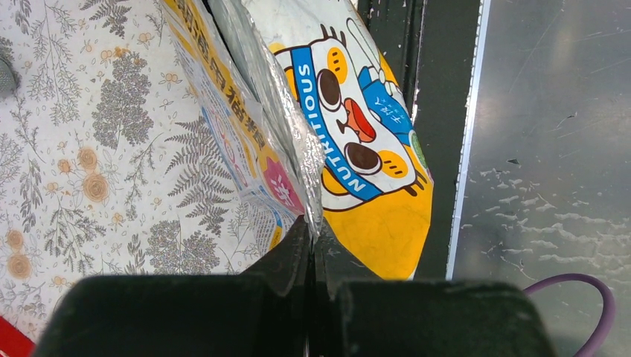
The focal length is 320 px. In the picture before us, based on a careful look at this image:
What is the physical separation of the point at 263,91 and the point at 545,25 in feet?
1.191

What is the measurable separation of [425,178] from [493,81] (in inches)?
8.69

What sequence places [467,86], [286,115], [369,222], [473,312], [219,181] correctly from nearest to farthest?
1. [473,312]
2. [286,115]
3. [369,222]
4. [467,86]
5. [219,181]

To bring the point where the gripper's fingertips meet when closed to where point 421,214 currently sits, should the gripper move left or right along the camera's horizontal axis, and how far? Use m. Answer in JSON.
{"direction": "right", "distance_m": 0.064}

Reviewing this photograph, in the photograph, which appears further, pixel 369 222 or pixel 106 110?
pixel 106 110

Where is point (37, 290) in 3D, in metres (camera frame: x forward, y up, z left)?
(0.471, -0.162, 0.416)

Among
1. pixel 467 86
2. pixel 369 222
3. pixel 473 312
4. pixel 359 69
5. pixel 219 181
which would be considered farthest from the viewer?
pixel 219 181

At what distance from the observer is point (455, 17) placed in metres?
0.352

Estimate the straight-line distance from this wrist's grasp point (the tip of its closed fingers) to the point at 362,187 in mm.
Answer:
47

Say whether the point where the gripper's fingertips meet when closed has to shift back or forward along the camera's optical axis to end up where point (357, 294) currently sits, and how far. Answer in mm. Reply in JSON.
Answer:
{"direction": "back", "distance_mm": 117}

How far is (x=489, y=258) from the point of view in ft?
1.227

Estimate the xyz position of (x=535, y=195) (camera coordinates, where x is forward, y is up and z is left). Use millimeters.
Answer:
(360, -16, -248)

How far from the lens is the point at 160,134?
418 mm

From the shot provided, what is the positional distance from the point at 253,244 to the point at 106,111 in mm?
266

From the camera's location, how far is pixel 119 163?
1.414 ft

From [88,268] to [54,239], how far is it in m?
0.066

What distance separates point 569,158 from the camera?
0.350 meters

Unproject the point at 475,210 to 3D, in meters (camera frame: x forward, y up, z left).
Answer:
(0.371, -0.033, -0.185)

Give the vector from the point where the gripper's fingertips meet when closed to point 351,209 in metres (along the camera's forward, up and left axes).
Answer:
(0.024, 0.004, -0.021)

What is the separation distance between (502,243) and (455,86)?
19.0 cm

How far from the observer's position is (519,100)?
35.2cm

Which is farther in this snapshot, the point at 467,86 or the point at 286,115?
the point at 467,86

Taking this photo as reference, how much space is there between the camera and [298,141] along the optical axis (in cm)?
13.1

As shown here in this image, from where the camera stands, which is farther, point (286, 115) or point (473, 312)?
point (286, 115)

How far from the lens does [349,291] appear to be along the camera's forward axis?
1.32 inches

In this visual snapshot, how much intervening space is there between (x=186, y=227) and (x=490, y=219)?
382mm

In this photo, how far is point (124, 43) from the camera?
1.351 feet
